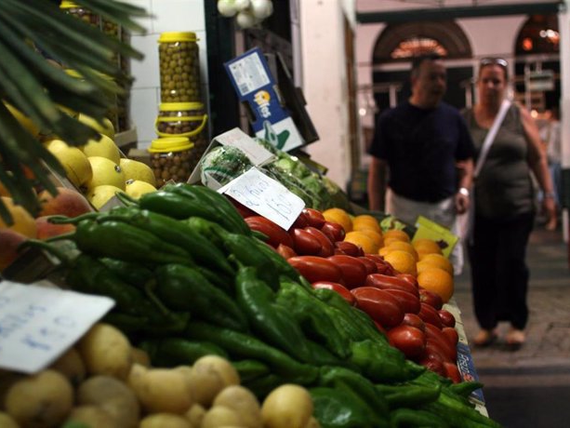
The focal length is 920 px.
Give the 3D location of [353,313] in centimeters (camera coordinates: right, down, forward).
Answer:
(16, 23, 209)

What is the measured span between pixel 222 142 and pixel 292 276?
1.37 meters

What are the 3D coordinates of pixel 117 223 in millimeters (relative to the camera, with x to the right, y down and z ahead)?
(-300, 17, 1643)

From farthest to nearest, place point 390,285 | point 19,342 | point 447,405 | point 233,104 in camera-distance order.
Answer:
point 233,104, point 390,285, point 447,405, point 19,342

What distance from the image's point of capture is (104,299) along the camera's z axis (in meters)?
1.40

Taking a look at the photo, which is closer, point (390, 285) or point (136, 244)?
point (136, 244)

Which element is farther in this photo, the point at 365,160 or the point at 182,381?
the point at 365,160

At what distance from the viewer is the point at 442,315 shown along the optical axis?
282 cm

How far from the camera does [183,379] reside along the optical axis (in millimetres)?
1322

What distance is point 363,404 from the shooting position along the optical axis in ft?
5.38

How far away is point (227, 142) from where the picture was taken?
334cm

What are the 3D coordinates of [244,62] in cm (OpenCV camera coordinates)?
(-19, -68, 415)

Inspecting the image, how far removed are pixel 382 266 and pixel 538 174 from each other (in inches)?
143

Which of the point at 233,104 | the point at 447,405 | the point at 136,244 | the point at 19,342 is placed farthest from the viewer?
the point at 233,104

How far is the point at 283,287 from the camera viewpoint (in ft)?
6.15

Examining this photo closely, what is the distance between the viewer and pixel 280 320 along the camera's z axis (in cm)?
168

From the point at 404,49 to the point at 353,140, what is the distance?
21.2 feet

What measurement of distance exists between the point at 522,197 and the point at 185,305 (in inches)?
186

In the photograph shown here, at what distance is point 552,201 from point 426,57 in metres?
1.44

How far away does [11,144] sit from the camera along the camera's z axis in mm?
1327

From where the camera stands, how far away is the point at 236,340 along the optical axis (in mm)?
1620

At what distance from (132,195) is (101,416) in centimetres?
170

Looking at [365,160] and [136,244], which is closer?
[136,244]
